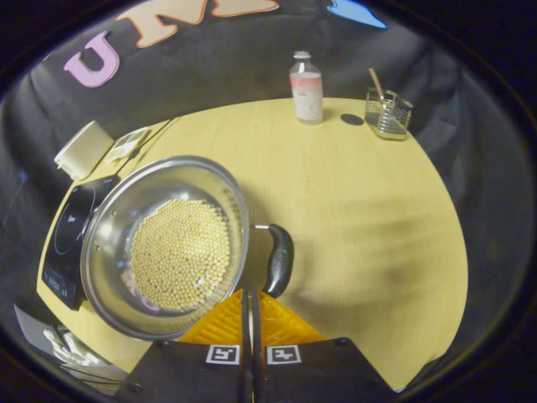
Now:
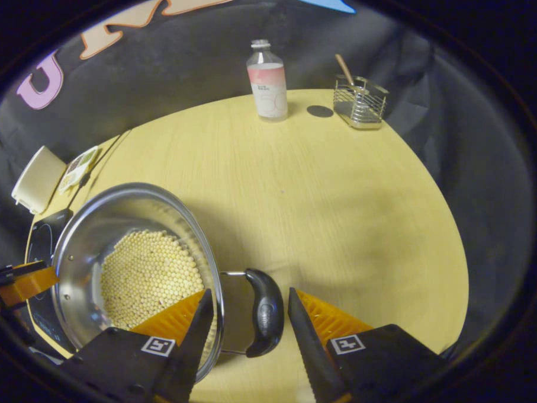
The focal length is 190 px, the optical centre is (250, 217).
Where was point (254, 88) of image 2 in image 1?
[295, 93]
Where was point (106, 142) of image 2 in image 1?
[156, 125]
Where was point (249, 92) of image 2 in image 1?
[290, 96]
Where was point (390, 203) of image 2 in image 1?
[403, 203]
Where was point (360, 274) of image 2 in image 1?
[366, 259]
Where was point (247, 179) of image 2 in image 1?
[281, 169]
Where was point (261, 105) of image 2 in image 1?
[300, 109]
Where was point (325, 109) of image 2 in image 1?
[357, 118]
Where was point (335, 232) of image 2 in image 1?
[350, 219]
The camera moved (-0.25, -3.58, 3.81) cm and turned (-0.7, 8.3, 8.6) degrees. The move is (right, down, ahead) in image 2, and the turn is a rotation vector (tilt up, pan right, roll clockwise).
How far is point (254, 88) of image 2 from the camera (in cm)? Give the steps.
In image 1: (295, 93)
Lens distortion: too large to triangulate
Depth ≈ 25.4 cm
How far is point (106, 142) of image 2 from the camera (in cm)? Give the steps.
In image 1: (156, 125)
Lens distortion: too large to triangulate
Depth ≈ 42.7 cm
